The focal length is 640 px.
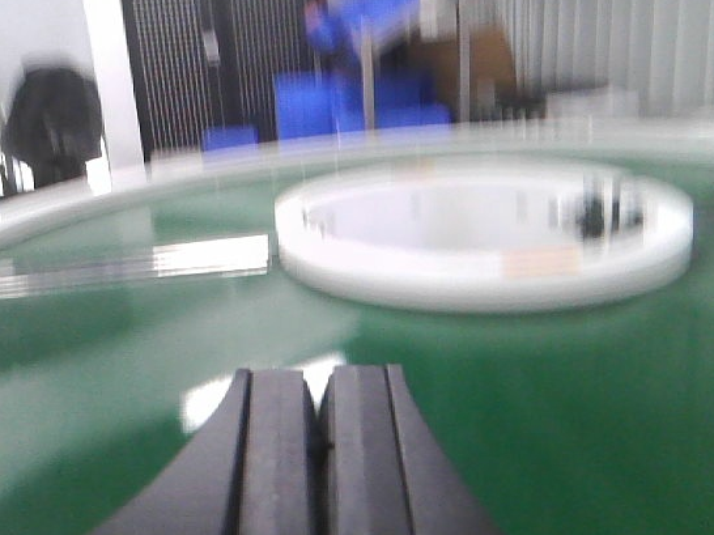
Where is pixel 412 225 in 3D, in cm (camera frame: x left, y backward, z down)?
(-10.9, -127.8, -8.2)

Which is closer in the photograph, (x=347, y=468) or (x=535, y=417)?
(x=347, y=468)

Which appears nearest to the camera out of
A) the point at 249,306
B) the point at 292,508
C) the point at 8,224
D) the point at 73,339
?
the point at 292,508

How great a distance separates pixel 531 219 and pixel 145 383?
0.827 m

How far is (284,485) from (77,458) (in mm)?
431

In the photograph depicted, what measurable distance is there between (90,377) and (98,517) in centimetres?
20.9

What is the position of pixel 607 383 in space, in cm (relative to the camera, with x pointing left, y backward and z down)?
(-19.9, -53.7, 9.3)

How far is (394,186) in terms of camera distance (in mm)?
1249

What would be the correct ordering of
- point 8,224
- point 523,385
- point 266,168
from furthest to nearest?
1. point 266,168
2. point 8,224
3. point 523,385

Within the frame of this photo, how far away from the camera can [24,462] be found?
459mm

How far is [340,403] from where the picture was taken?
0.109 meters

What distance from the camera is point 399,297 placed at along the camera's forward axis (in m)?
0.719

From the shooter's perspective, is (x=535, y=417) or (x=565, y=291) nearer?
(x=535, y=417)

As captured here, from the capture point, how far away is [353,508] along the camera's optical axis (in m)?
0.088

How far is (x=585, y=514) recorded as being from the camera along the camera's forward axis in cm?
39.0

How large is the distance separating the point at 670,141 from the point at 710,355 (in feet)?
3.617

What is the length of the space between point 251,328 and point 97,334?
0.551 feet

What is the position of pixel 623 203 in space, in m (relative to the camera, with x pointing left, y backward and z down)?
(-0.396, -0.995, -0.096)

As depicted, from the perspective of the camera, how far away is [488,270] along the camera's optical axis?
0.698 m

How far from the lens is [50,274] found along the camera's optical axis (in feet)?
2.964

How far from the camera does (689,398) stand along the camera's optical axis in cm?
50.9

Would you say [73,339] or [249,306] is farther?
[249,306]

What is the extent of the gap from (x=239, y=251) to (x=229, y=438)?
0.874 m
